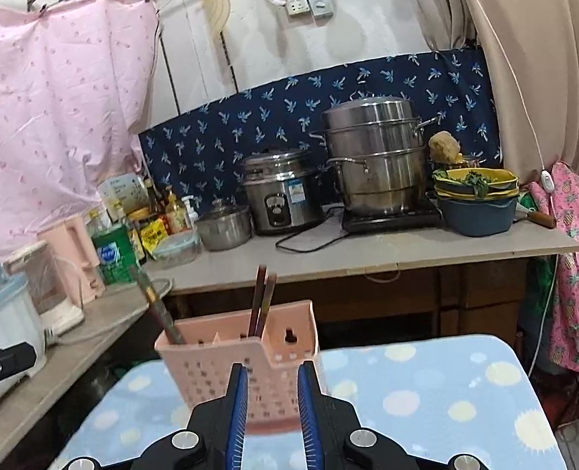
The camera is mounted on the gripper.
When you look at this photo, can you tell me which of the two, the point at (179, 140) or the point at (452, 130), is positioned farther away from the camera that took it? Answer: point at (179, 140)
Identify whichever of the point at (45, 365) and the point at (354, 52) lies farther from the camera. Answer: point at (354, 52)
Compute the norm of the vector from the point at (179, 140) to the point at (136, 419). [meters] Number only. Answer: 1.174
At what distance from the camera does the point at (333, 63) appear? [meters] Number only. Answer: 1.246
